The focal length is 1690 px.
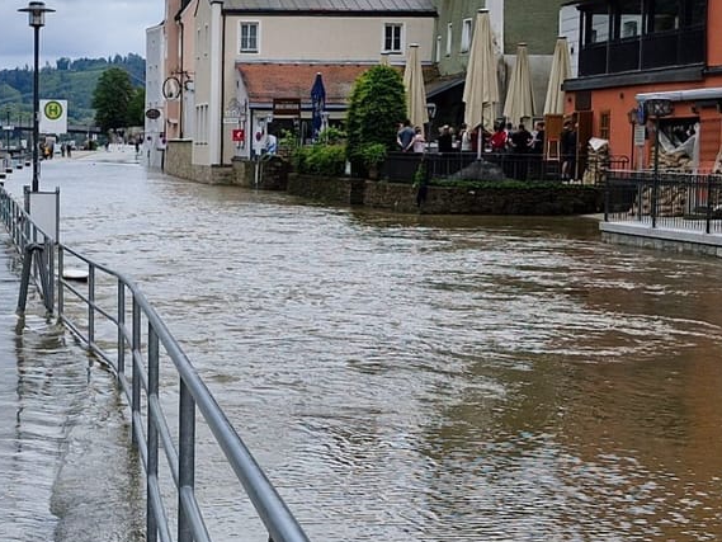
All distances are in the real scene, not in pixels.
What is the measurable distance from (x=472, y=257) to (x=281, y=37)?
47697 millimetres

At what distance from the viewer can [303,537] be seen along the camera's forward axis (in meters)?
2.49

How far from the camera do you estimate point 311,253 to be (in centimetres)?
2637

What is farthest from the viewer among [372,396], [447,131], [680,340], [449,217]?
[447,131]

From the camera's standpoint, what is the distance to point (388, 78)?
45.9 meters

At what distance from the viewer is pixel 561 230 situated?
33.2 meters

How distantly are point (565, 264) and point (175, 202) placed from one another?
24.2 meters

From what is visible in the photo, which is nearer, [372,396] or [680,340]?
[372,396]

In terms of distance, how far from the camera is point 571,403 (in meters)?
11.7

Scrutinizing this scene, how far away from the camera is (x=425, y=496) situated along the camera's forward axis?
336 inches

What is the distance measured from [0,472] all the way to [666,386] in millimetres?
5655

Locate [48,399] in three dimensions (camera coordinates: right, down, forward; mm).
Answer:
(-2101, 866, 11278)

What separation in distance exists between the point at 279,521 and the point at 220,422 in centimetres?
127

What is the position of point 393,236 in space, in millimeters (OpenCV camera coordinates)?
(578, -610, 30578)

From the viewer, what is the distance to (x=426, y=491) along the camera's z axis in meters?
8.65

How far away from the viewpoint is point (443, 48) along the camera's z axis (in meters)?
67.9

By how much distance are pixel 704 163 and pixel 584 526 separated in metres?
31.6

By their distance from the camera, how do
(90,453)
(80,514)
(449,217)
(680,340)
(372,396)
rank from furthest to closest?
(449,217), (680,340), (372,396), (90,453), (80,514)

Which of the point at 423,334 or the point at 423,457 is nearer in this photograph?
the point at 423,457

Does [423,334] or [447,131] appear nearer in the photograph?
[423,334]

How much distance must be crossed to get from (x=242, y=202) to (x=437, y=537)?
39.2 meters

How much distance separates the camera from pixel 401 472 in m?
9.13

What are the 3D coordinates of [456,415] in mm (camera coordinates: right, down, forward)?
(611, 938, 11094)
